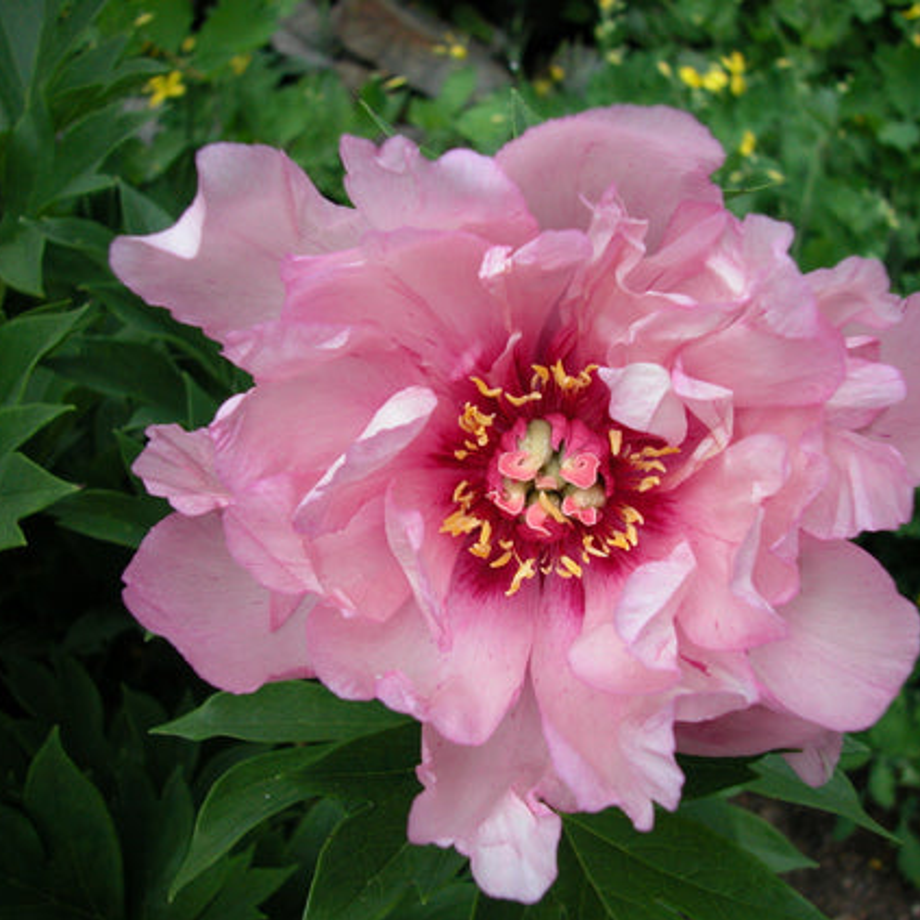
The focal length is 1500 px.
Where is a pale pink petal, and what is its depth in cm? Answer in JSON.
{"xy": [233, 240], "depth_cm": 27.5}
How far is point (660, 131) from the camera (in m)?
0.271
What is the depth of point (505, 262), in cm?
26.8
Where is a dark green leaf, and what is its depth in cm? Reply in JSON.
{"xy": [283, 716], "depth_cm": 30.7}
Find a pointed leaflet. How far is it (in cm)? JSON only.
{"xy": [684, 879], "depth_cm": 30.6}
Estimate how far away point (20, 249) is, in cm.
35.5
